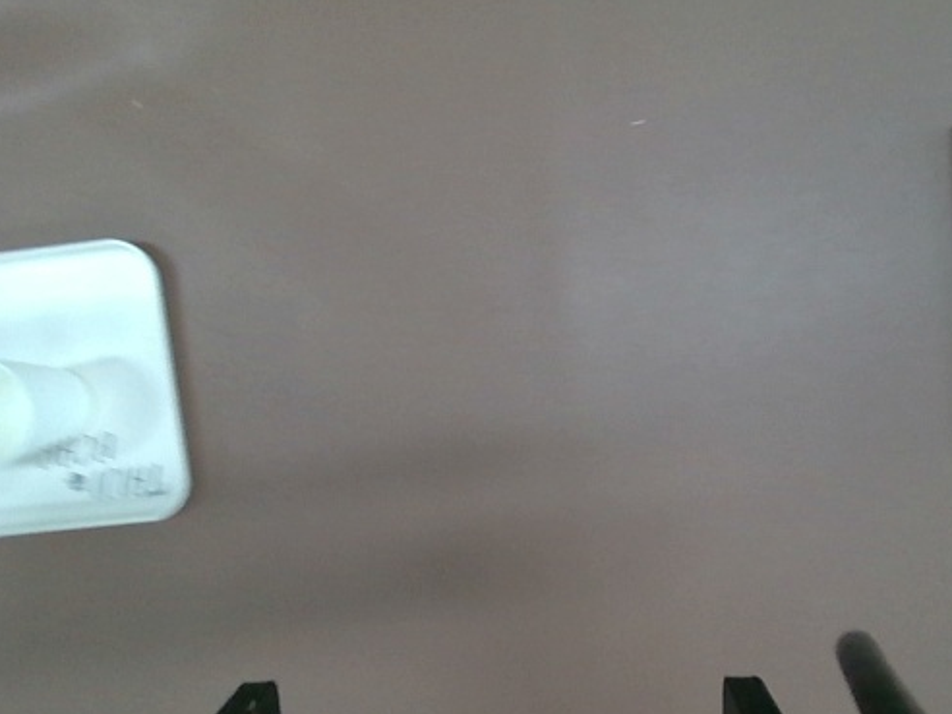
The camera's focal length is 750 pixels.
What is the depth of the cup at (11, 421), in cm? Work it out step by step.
Real size ≈ 7.1 cm
Edges: (11, 362), (11, 461)
Size in pixels = 461 - 362 = 99 px
Distance from the camera = focal length × real size / size in pixels = 750 × 7.1 / 99 = 53.8 cm
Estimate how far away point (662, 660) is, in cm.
58.2
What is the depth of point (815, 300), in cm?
55.0
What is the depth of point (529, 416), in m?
0.572
